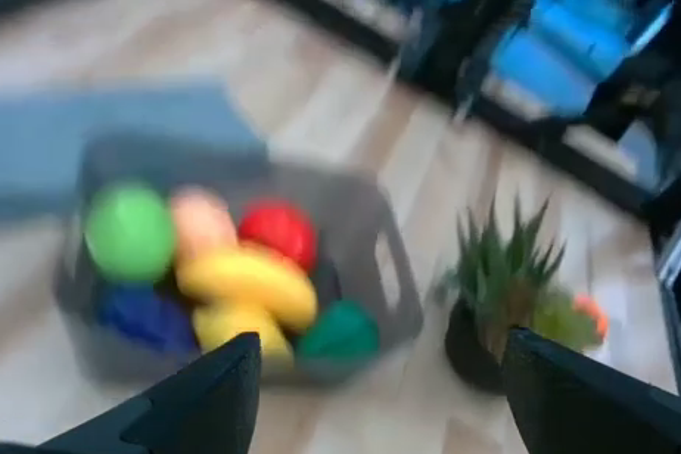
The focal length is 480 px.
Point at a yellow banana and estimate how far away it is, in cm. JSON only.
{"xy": [236, 274], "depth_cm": 28.2}
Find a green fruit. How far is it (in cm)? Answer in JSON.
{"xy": [128, 224], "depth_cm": 24.9}
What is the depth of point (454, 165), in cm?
56.4
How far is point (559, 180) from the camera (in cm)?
64.5
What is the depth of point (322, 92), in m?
0.552
